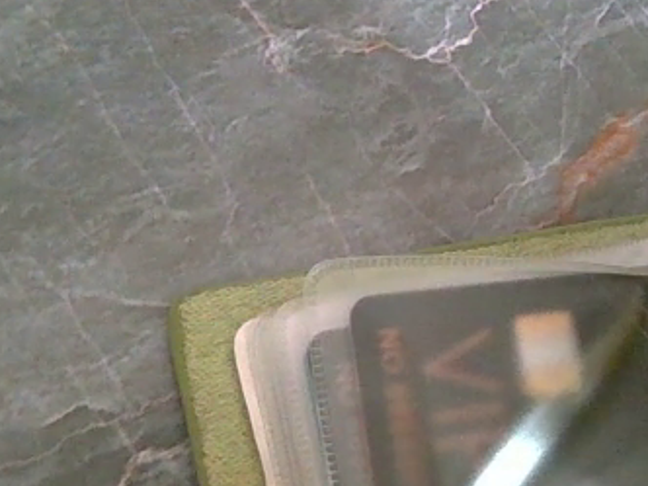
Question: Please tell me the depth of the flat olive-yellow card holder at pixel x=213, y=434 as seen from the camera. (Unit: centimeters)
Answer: About 9.9 centimeters.

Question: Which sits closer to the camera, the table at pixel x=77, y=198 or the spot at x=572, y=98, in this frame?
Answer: I'd say the table at pixel x=77, y=198.

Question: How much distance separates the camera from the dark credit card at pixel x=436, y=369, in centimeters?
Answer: Somewhere near 10.2 centimeters.

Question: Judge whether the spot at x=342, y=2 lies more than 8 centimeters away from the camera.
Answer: yes

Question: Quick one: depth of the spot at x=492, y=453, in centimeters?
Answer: About 10.0 centimeters from the camera.

